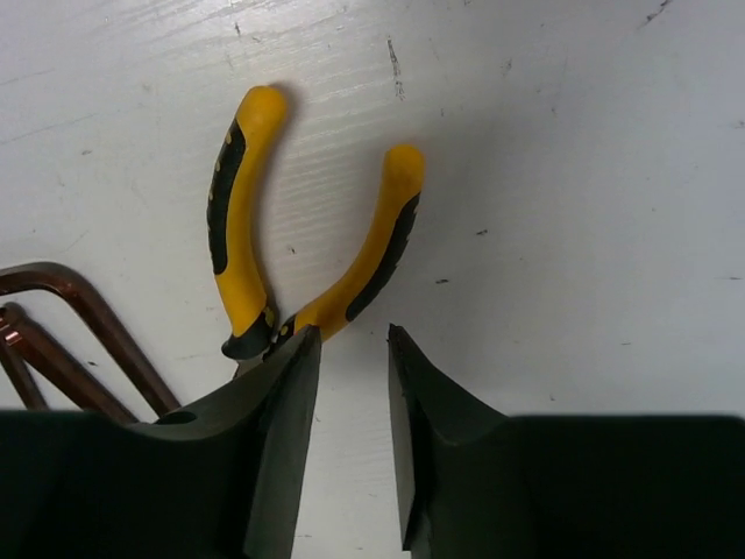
how far do I still have to push forward to be even with the yellow handles at <242, 221>
In centimeters, please. Round it. Tell me briefly.
Roughly 2 centimetres ahead of the tips.
distance left right from fingers to the yellow handles at <242, 221> in centimeters? Round it. Tell me briefly.
3 centimetres left, approximately.
